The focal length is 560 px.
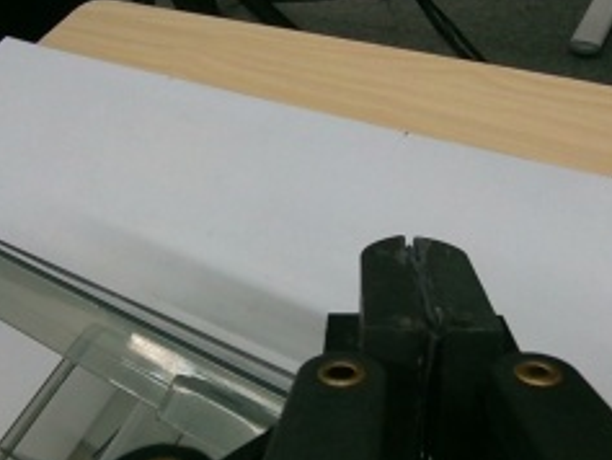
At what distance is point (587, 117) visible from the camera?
34.7 centimetres

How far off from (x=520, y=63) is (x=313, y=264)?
1.180 meters

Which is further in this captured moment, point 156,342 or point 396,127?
point 396,127

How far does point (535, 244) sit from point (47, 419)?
9.73 inches

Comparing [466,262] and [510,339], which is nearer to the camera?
[510,339]

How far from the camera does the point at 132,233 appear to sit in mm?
355

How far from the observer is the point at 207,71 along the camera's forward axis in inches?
18.54

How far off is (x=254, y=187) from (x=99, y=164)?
0.122 meters

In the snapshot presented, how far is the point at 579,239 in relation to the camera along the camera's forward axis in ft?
0.900

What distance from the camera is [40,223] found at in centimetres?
38.2

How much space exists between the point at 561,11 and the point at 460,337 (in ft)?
5.028

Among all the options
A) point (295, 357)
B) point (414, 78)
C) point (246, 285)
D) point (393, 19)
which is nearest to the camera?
point (295, 357)

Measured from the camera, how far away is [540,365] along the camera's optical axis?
7.2 centimetres

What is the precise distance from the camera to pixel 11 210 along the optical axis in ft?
1.298

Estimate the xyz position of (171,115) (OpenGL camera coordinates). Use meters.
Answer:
(-0.095, 0.082, -0.416)

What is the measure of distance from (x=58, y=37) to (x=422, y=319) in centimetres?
57.1

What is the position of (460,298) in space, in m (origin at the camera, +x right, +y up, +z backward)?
(0.025, -0.011, -0.087)

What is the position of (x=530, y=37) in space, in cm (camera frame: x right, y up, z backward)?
(54.9, 46.9, -133.4)

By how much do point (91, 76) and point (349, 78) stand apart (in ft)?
0.686

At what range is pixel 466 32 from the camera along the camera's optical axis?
1.405 meters

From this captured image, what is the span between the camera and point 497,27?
1389 mm

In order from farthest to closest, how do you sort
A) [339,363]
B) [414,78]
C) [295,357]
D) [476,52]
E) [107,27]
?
[476,52] > [107,27] > [414,78] > [295,357] > [339,363]

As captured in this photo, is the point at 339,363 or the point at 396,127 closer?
the point at 339,363
